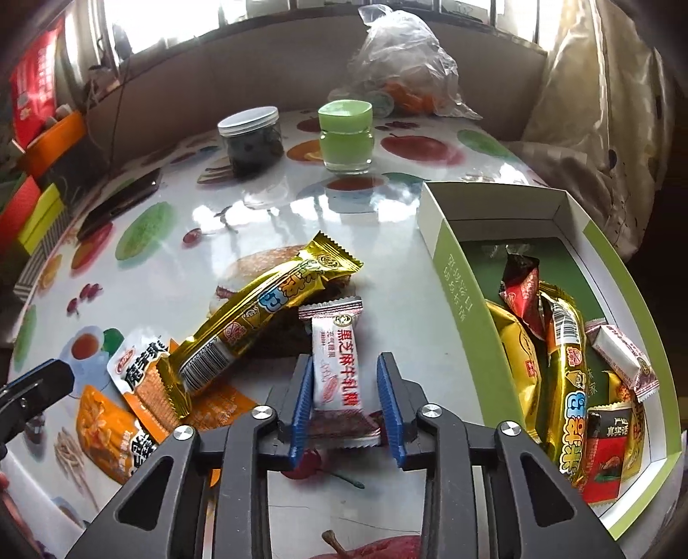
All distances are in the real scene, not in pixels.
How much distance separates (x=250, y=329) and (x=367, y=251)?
9.1 cm

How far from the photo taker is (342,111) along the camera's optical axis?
0.199 metres

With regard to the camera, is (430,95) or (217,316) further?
(430,95)

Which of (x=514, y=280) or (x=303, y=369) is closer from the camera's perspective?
(x=303, y=369)

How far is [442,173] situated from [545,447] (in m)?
0.245

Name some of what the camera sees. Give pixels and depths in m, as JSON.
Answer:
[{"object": "green-and-white box", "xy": [447, 267], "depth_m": 0.138}, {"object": "gold bar", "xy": [267, 310], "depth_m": 0.126}, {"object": "white nougat bar", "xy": [336, 366], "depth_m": 0.109}, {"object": "white-and-orange packet", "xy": [142, 370], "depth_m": 0.123}]

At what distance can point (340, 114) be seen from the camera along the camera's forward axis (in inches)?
7.72

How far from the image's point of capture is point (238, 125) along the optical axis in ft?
0.706

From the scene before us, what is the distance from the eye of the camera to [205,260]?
18.1 cm

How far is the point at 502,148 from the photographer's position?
0.280 meters

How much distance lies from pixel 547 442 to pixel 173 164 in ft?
1.685

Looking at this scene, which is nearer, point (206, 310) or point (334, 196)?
point (206, 310)

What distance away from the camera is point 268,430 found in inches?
2.83

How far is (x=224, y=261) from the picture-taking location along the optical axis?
0.178 m

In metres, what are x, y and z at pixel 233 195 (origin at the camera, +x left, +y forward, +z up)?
(0.108, 0.233, 0.096)

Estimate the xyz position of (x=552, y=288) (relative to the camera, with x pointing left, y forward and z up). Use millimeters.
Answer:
(-131, 127, 3)

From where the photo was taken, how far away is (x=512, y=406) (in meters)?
0.081

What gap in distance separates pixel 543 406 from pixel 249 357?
0.524 ft
